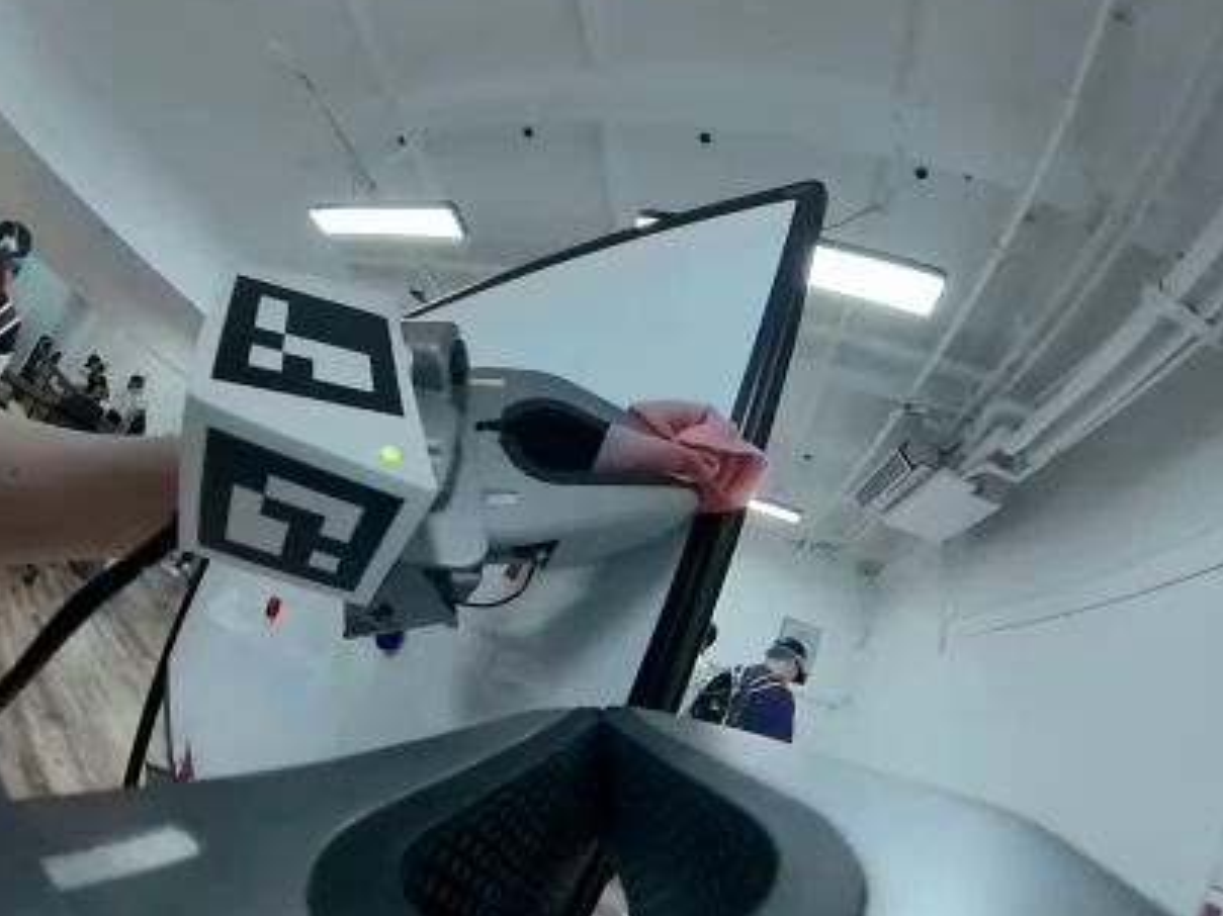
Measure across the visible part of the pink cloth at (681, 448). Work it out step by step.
Physical size ~ 6.9 cm
Edge pixels: (627, 428), (761, 479)
Size in the image = sqrt((761 - 627)**2 + (479 - 428)**2) = 143 px
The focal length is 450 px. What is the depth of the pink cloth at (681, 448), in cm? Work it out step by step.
Distance = focal length * physical size / size in the image = 450 * 6.9 / 143 = 21.7 cm
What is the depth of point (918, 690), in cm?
345.1
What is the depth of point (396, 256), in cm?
421.5
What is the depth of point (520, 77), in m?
2.271
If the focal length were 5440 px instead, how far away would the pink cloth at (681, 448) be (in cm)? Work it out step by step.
Distance = focal length * physical size / size in the image = 5440 * 6.9 / 143 = 262.5 cm
